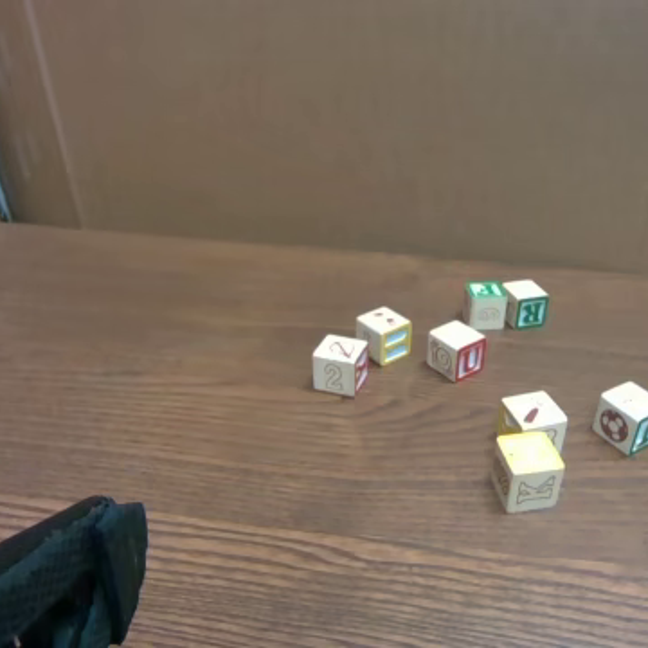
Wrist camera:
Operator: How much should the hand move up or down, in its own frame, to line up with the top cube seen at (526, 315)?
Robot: Down by 13.8 cm.
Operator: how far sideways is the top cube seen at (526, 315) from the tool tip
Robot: Right by 9.5 cm.
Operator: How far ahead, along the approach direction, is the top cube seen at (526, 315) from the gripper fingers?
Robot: Around 37.6 cm.
